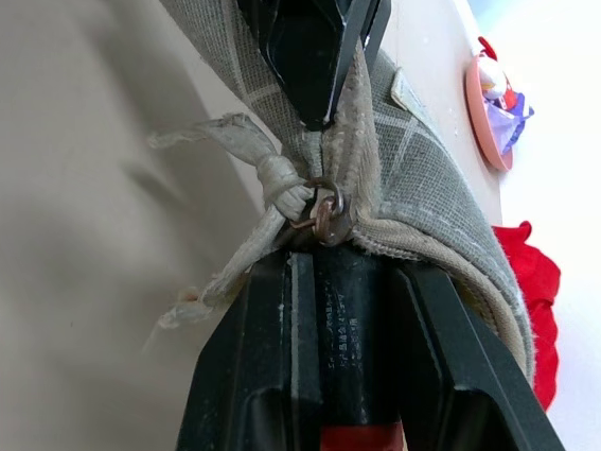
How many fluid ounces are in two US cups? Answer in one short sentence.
Two US cups are 16 fluid ounces.

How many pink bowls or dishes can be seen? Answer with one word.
One

I'd like the distance from the camera to the spot at pixel [351, 313].
3.0 inches

Q: distance between the spot at [390, 74] and the spot at pixel [351, 313]?
2.5 inches

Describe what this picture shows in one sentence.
A close-up shows black gripper fingers at a grey checked fabric item with a knotted pale cord on a metal ring, with a pink dish of colourful items and a red cloth in the background.

Tell me how far into the scene the spot at [180, 196] sits, measured from the camera.
6.8 inches

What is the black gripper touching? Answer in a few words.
A grey fabric pouch

